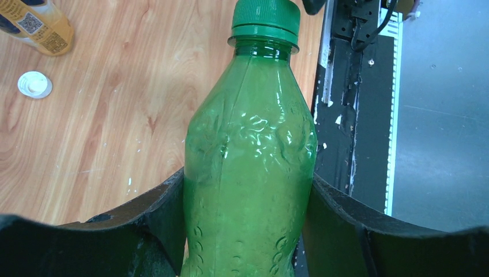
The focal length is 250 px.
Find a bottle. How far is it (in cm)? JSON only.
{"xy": [252, 139], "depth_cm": 9.4}
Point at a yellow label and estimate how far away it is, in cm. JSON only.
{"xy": [27, 20], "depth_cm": 24.3}
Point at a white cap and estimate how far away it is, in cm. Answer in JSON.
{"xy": [34, 85], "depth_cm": 28.9}
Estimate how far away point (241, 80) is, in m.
0.099
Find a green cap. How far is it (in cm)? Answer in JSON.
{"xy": [265, 17], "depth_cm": 9.6}
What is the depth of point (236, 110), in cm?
9.6
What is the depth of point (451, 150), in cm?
37.3
